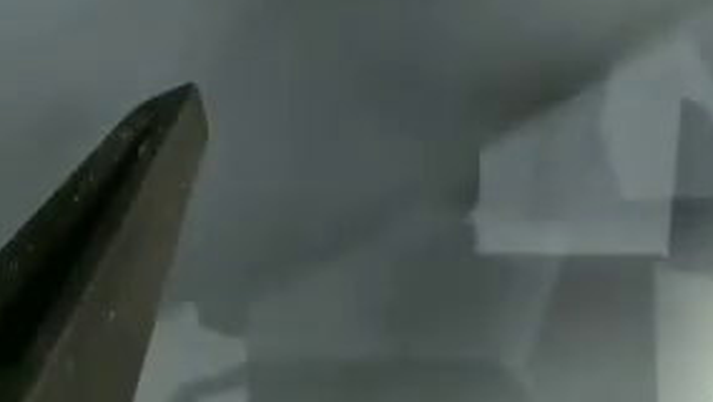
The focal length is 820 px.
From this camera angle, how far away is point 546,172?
0.623 ft

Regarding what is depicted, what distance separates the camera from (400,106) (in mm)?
197

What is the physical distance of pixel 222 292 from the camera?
0.639ft

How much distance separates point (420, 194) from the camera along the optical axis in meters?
0.194

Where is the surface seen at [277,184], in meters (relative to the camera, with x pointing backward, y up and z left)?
(-0.198, 0.004, 0.018)

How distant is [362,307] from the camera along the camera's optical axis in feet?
0.623

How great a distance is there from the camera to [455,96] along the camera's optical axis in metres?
0.196

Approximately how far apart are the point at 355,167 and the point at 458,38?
0.131ft

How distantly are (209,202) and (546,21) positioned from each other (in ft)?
0.302

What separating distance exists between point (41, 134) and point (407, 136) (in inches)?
3.48

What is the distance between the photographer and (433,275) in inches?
7.46

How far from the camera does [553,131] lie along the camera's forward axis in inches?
7.55

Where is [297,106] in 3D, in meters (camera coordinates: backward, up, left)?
(-0.200, 0.023, 0.014)

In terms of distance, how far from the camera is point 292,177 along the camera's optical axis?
0.198m

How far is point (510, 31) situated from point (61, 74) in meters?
0.111

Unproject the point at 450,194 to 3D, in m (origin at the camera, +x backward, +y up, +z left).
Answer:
(-0.193, 0.002, -0.023)

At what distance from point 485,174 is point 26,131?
0.111 metres
